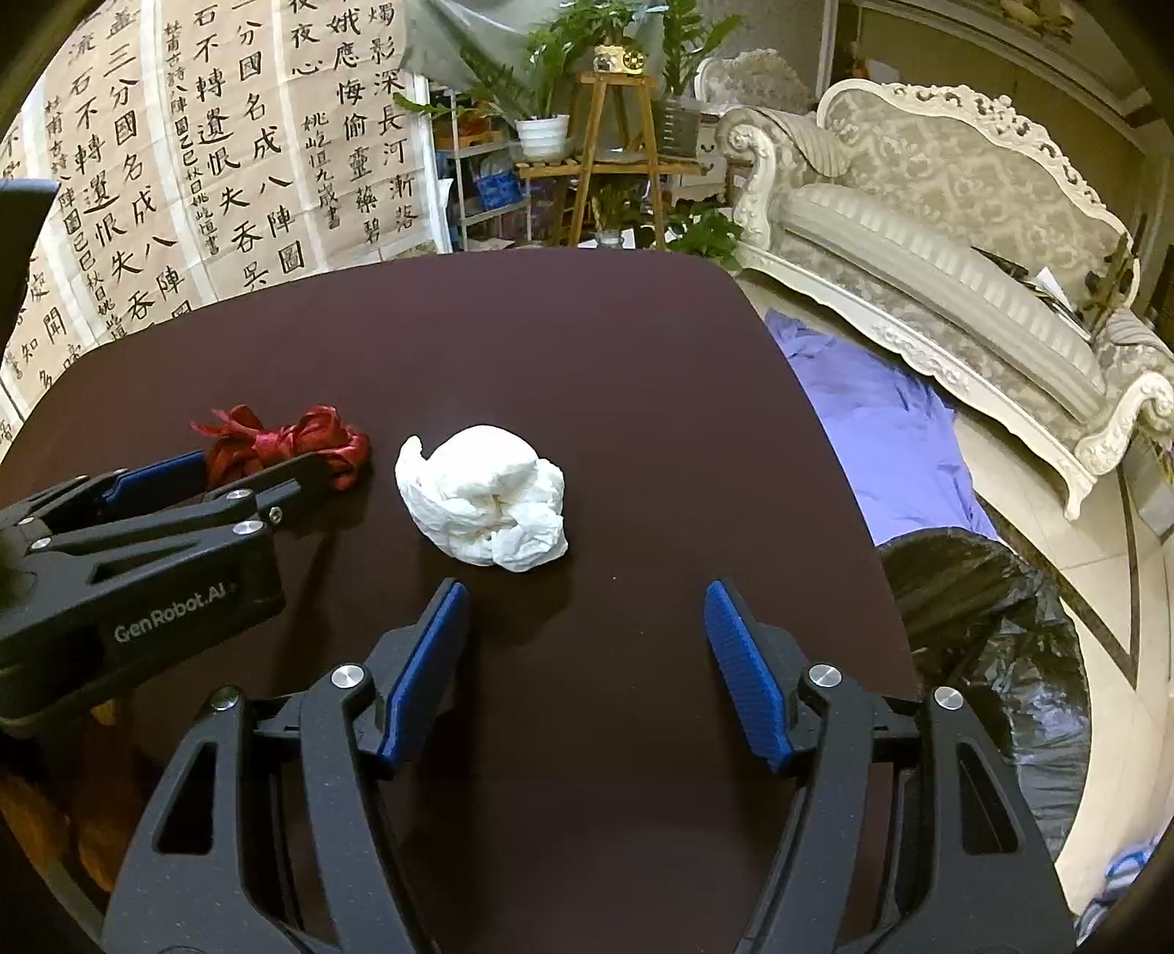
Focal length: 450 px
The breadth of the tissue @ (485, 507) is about 0.047m.
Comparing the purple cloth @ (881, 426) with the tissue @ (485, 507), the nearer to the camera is the tissue.
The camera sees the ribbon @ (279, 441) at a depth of 0.135m.
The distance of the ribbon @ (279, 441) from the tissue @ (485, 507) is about 0.087m.
